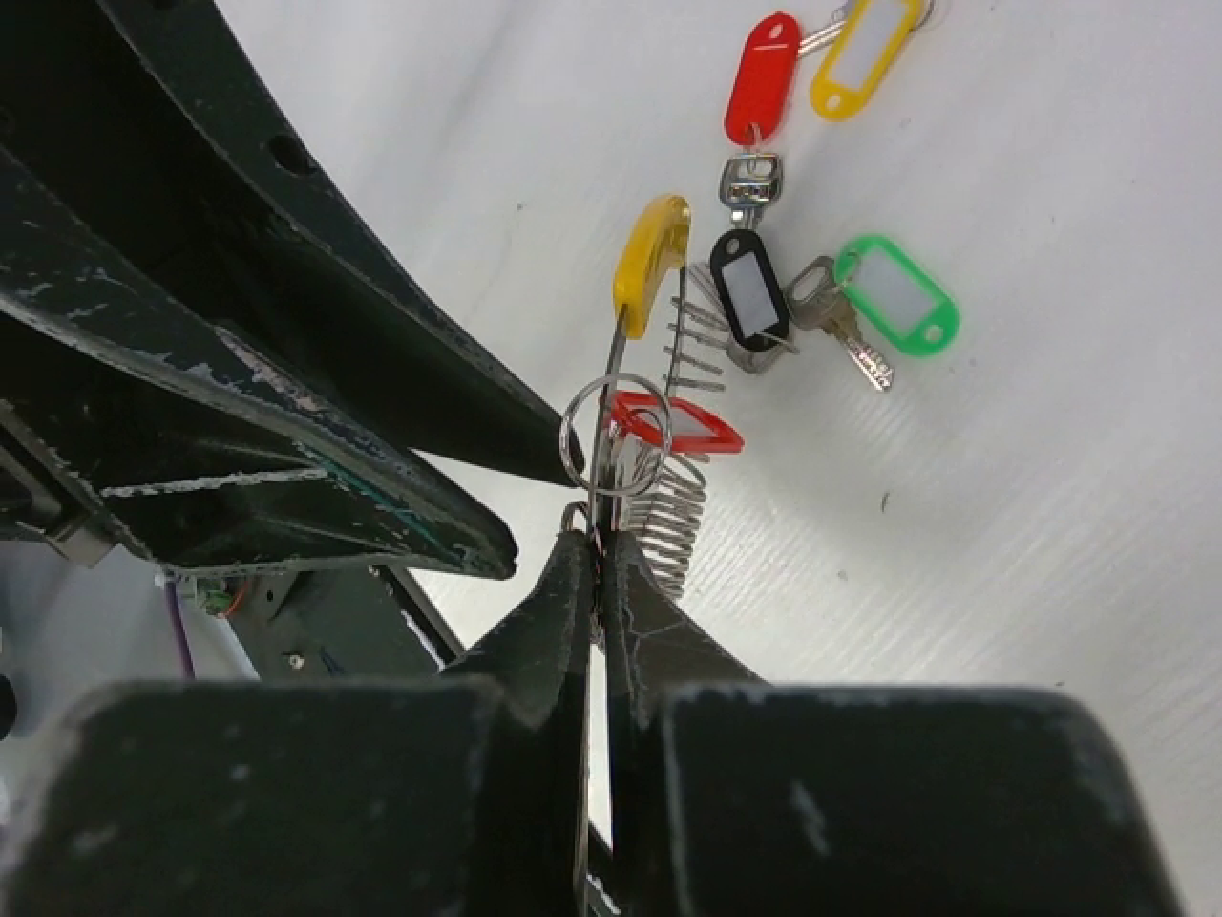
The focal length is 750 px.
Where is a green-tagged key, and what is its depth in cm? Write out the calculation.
Location: (884, 285)
Opposite edges: (845, 246), (947, 344)
Apparent span = √((947 - 845)² + (344 - 246)²) = 141 px
Physical span ≈ 4.9 cm
Distance from the camera = focal length × physical span / apparent span = 750 × 4.9 / 141 = 26.1 cm
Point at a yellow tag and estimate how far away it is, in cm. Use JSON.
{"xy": [863, 52], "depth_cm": 25.6}
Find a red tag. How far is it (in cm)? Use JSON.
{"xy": [770, 52], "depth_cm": 27.2}
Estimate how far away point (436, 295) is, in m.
0.368
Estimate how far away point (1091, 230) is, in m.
0.219
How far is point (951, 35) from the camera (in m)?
0.242
